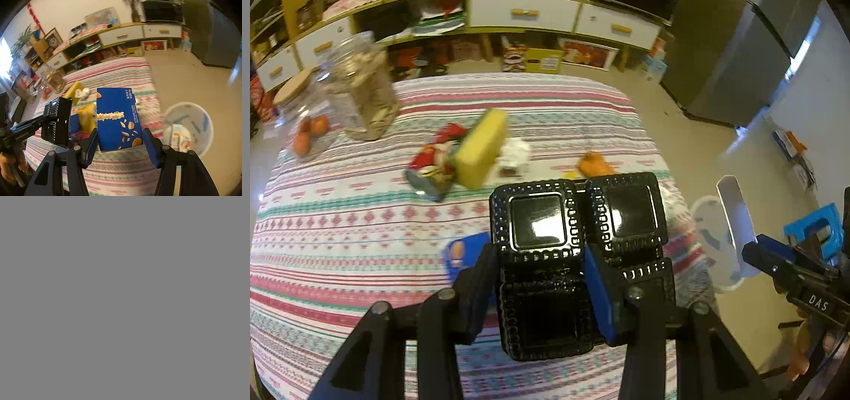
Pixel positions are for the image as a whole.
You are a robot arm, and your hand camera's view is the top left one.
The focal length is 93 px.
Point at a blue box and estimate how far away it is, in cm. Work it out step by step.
Location: (116, 120)
Edge pixels: (97, 120), (138, 116)
Size in pixels = sqrt((138 - 97)^2 + (120 - 116)^2) = 41 px
Physical size: about 5.6 cm
Depth = focal length * physical size / size in pixels = 93 * 5.6 / 41 = 12.7 cm
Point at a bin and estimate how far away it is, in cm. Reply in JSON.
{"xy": [196, 120], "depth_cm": 25.8}
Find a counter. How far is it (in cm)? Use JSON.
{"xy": [121, 170], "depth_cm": 18.5}
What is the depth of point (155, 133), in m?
0.220
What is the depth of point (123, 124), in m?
0.117
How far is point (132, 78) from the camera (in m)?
0.339
